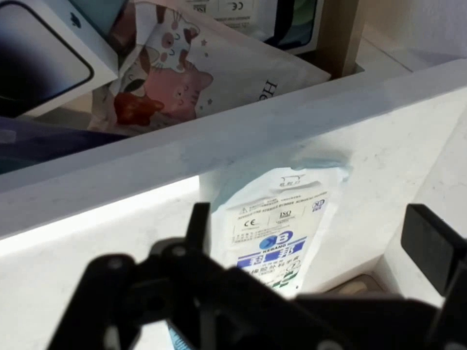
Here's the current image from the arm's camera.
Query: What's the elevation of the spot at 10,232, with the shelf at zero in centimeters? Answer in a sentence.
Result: It's 0.0 cm up.
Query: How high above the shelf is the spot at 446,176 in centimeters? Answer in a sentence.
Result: It's 1.9 cm up.
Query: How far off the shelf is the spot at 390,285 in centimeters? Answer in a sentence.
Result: Its height is 3.3 cm.
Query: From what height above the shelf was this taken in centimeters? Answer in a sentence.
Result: It's 16.4 cm up.
